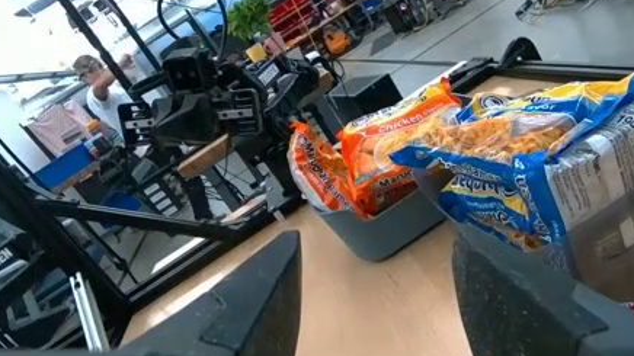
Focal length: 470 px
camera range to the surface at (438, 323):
13.7 inches.
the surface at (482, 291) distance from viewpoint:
3.4 inches.
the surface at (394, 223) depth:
18.0 inches.
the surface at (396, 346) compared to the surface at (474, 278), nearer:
The surface at (474, 278).
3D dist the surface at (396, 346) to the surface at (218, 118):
14.6 inches.
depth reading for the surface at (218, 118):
23.7 inches.
